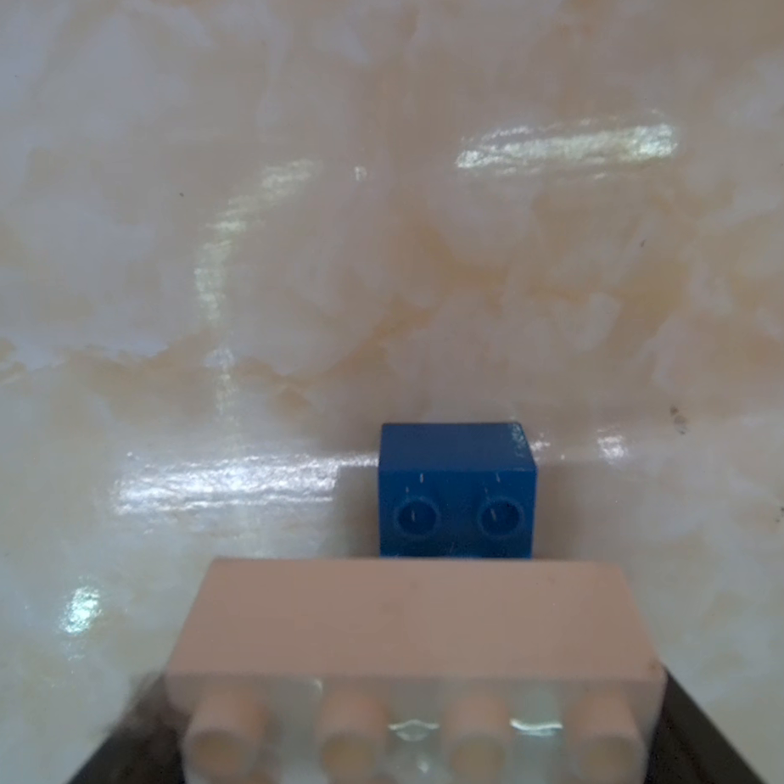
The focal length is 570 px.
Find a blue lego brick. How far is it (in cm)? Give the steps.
Location: (456, 473)
Edges: (378, 490), (535, 490)
Apparent span = 535 - 378 = 157 px
Actual span: about 3.0 cm
Distance from the camera = focal length * actual span / apparent span = 570 * 3.0 / 157 = 10.9 cm
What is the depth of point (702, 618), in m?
0.15
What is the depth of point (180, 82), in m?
0.11
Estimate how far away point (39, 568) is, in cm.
14.2
